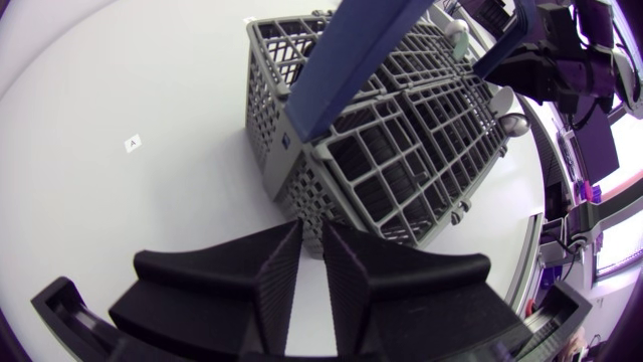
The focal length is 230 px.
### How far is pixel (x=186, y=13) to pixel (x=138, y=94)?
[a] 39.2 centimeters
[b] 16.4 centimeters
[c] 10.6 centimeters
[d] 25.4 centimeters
[b]

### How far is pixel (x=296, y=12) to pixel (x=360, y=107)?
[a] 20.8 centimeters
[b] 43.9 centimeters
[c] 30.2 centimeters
[c]

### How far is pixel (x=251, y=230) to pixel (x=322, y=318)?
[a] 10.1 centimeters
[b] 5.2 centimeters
[a]

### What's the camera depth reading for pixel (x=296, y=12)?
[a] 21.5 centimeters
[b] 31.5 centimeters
[b]

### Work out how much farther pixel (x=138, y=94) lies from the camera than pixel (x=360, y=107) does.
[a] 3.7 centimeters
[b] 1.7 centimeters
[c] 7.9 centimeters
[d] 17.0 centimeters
[c]

